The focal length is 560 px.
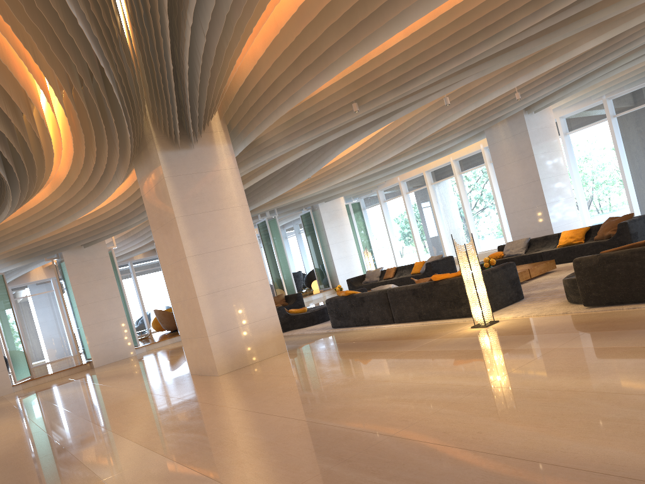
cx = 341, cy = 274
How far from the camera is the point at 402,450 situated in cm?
350

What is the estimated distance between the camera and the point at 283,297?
16877mm

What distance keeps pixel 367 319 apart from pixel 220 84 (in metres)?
4.44

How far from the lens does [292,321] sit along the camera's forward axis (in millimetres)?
12122

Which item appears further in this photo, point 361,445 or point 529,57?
point 529,57

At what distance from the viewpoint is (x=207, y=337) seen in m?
8.53

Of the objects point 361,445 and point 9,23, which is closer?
point 361,445

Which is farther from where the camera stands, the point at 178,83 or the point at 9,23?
the point at 178,83

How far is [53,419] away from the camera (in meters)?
8.60

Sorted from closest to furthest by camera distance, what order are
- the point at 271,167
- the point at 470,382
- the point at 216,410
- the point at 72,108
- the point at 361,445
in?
the point at 361,445, the point at 470,382, the point at 216,410, the point at 72,108, the point at 271,167

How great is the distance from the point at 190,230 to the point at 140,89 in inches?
83.3

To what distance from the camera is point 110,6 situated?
5135 millimetres

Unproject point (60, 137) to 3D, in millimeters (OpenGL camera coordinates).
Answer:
(-4241, 2055, -8410)

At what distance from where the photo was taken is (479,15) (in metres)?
7.06

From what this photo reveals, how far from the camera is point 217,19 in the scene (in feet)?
17.7

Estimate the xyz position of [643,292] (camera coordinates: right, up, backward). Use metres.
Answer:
(3.06, -0.19, -5.67)

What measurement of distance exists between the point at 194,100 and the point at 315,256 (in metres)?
15.0

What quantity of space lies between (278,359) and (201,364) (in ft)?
4.44

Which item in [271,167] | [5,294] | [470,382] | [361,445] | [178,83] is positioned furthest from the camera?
[5,294]

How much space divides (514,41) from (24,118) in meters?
7.98

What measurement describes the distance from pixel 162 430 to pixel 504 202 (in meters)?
11.4

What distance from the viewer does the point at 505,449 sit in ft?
10.2

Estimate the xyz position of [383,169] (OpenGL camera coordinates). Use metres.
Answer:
(1.37, 3.40, -18.21)
